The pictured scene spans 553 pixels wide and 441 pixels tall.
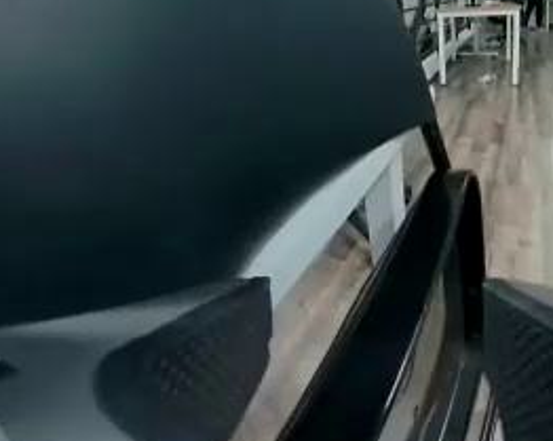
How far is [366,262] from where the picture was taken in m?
1.265

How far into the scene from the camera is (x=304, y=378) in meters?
0.983

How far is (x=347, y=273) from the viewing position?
4.121ft

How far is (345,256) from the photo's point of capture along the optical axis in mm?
1323

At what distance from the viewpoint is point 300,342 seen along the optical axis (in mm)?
1084

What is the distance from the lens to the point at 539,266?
91.3 centimetres
